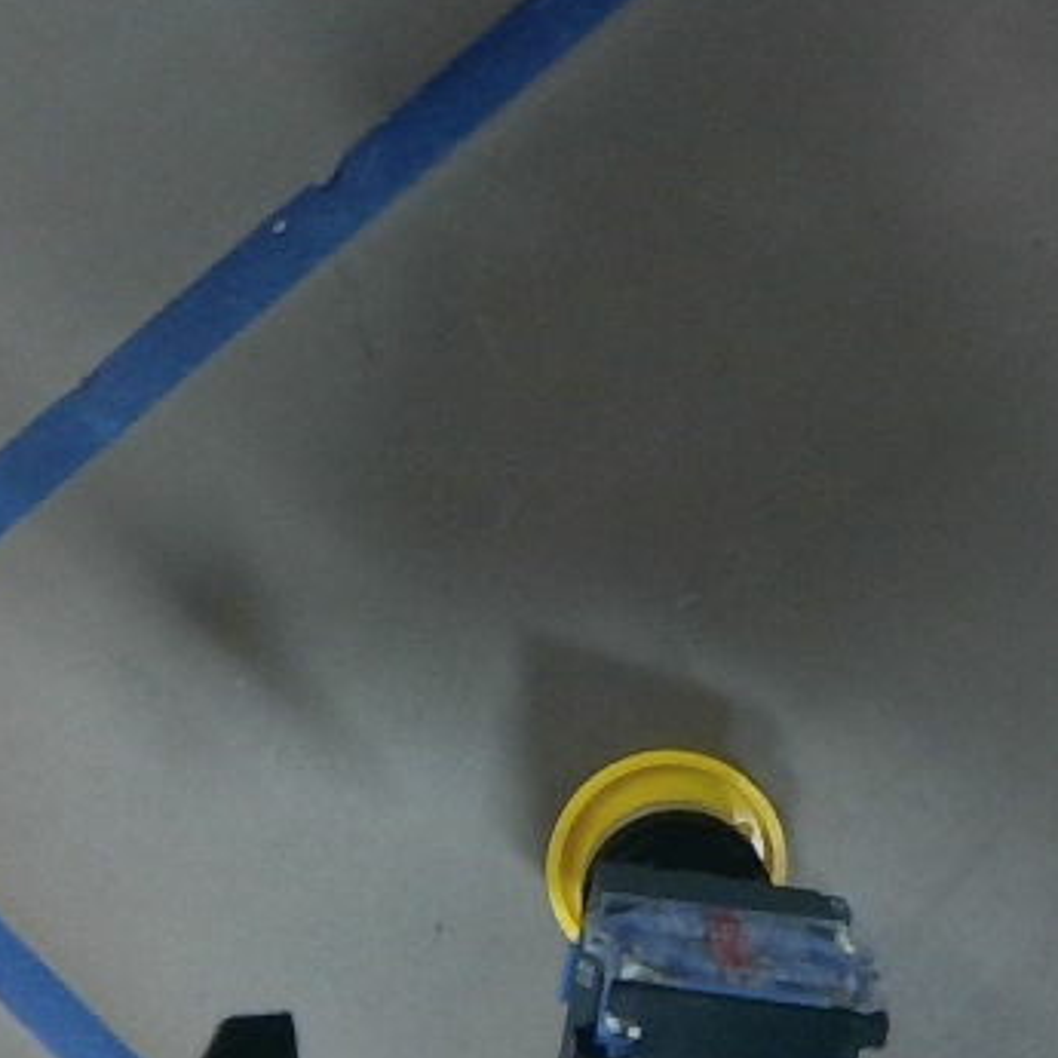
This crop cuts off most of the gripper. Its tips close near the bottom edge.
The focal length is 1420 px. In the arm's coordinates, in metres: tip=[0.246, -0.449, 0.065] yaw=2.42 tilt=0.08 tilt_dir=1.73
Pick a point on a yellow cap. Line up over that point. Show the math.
Yellow cap: pixel (648, 783)
Spot straight below the gripper: (722, 1038)
Offset right in the picture ≈ -0.003 m
Offset up in the picture ≈ 0.008 m
Picture right, in the arm's axes = (cos(yaw), sin(yaw)) = (cos(2.42), sin(2.42)) = (-0.751, 0.661)
Picture up, in the arm's axes = (-sin(yaw), cos(yaw)) = (-0.661, -0.751)
Move = offset right × picture right + offset up × picture up = -0.003 × (-0.751, 0.661) + 0.008 × (-0.661, -0.751) = (-0.003, -0.008) m
Goal = tip + move = (0.246, -0.449) + (-0.003, -0.008) = (0.243, -0.457) m
Distance to move = √((-0.003)² + (-0.008)²) = 0.009 m
Lined up before moving (within 0.02 m)? 0.009 < 0.02, so yes
